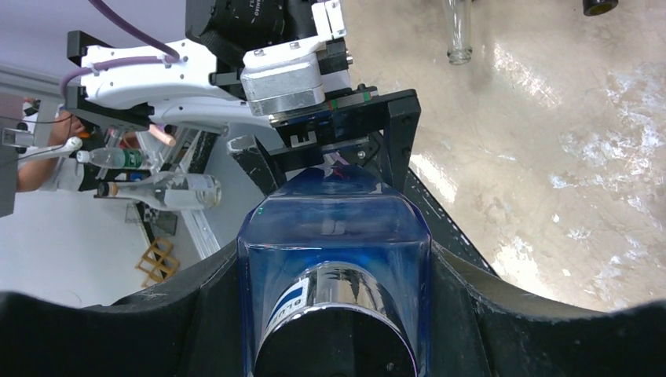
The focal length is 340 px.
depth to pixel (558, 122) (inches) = 17.4
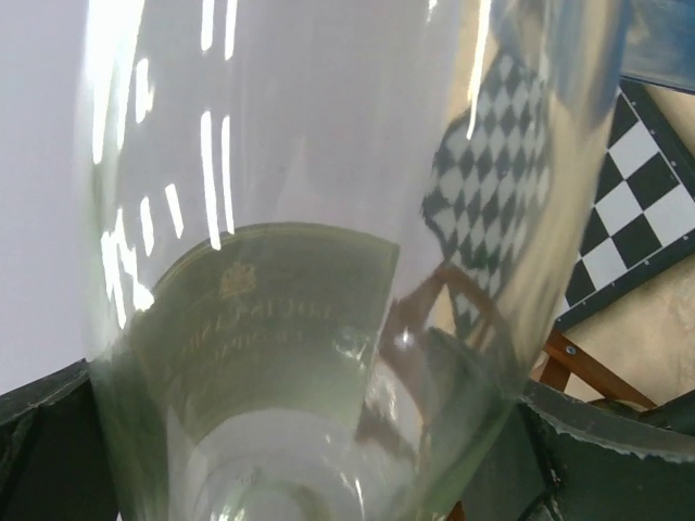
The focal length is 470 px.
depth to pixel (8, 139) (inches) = 15.9
